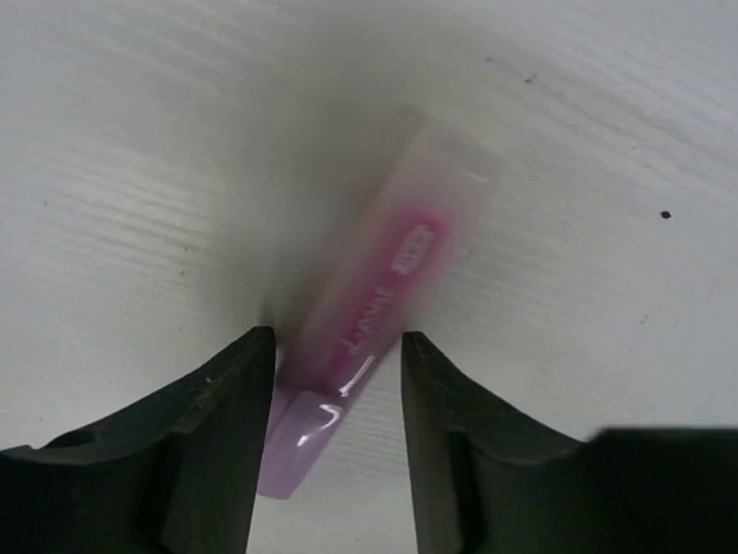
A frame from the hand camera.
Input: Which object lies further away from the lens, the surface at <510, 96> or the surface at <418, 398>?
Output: The surface at <510, 96>
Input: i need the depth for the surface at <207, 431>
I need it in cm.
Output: 8.2 cm
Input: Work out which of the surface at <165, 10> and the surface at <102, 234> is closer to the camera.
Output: The surface at <165, 10>
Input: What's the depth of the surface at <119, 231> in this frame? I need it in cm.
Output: 13.0 cm
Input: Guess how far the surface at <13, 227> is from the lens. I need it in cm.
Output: 12.8 cm
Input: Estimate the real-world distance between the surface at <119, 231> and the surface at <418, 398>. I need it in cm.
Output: 8.3 cm
